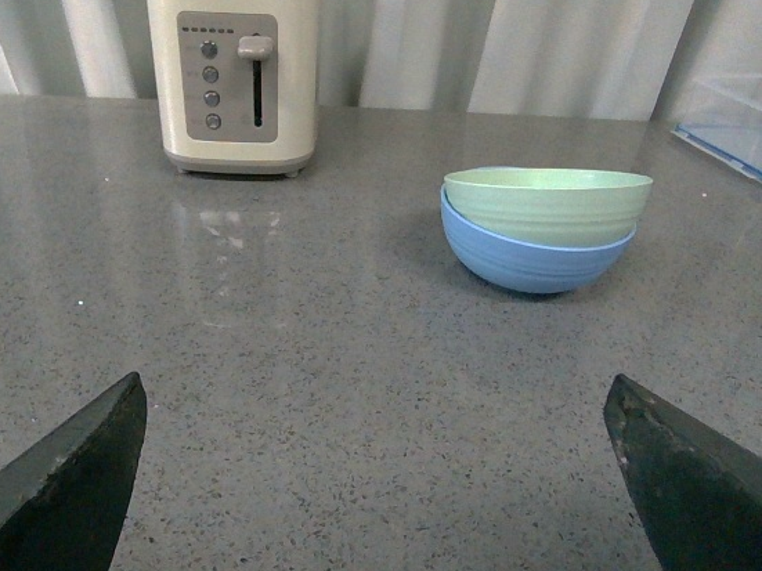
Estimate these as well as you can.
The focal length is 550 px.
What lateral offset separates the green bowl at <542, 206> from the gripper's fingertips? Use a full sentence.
Compared with the fingertips, the green bowl at <542, 206> sits off to the side by 13.1 centimetres right.
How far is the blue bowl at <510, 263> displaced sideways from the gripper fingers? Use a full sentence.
The left/right gap between the gripper fingers and the blue bowl at <510, 263> measures 11.7 centimetres right.
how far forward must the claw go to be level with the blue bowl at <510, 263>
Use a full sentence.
The fingertips would draw even with the blue bowl at <510, 263> after a forward move of 24.0 centimetres.
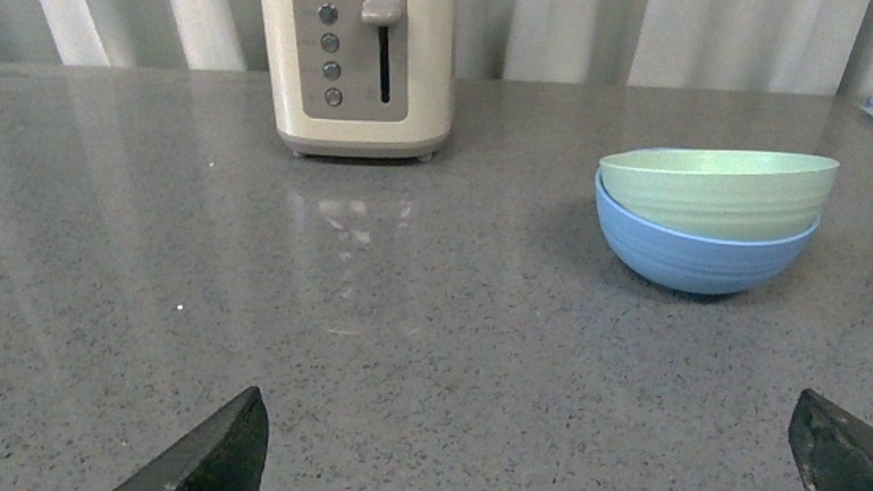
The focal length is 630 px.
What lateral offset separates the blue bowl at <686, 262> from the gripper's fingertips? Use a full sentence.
Compared with the fingertips, the blue bowl at <686, 262> sits off to the side by 11.9 centimetres right.
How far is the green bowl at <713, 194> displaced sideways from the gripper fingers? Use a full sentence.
The left/right gap between the gripper fingers and the green bowl at <713, 194> measures 12.7 centimetres right.
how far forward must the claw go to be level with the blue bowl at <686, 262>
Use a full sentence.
The fingertips would draw even with the blue bowl at <686, 262> after a forward move of 23.7 centimetres.
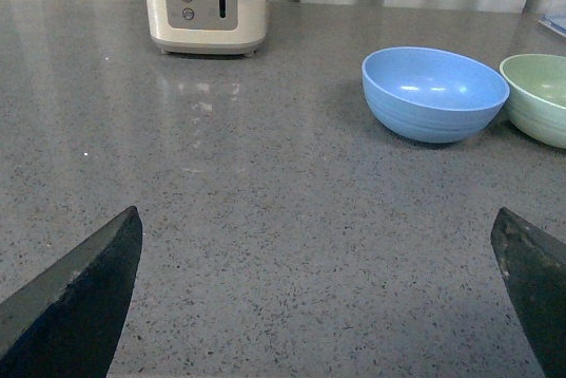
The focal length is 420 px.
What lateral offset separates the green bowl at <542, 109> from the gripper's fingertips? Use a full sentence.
Compared with the fingertips, the green bowl at <542, 109> sits off to the side by 22.6 centimetres right.
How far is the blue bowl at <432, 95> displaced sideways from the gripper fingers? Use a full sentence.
The left/right gap between the gripper fingers and the blue bowl at <432, 95> measures 16.1 centimetres right.
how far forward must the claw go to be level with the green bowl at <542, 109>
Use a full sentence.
The fingertips would draw even with the green bowl at <542, 109> after a forward move of 24.9 centimetres.
